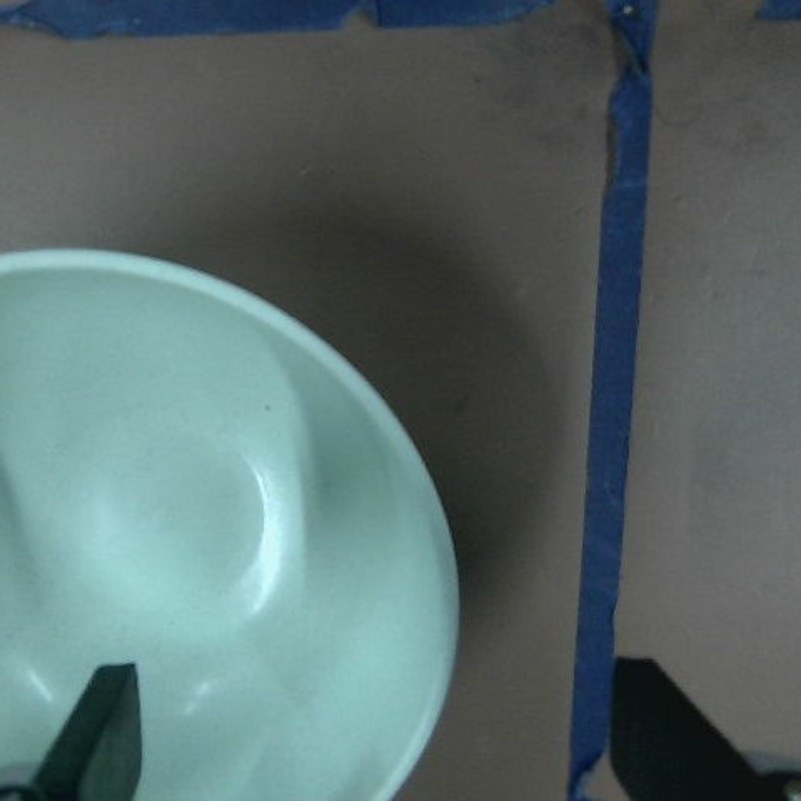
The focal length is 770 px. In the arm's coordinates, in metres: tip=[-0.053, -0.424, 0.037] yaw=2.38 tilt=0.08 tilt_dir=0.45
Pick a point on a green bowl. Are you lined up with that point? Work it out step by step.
Green bowl: pixel (60, 463)
Where the gripper would land: (372, 685)
Gap right in the picture ≈ -0.075 m
Gap up in the picture ≈ 0.039 m
Picture right, in the arm's axes = (cos(yaw), sin(yaw)) = (cos(2.38), sin(2.38)) = (-0.724, 0.690)
Picture up, in the arm's axes = (-sin(yaw), cos(yaw)) = (-0.690, -0.724)
Move = gap right · picture right + gap up · picture up = -0.075 · (-0.724, 0.690) + 0.039 · (-0.690, -0.724) = (0.027, -0.080) m
New position = tip + move = (-0.053, -0.424) + (0.027, -0.080) = (-0.026, -0.504) m
Length of the move = √(0.027² + (-0.080)²) = 0.084 m
Lined up (within 0.02 m)? 0.084 ≥ 0.02, so no
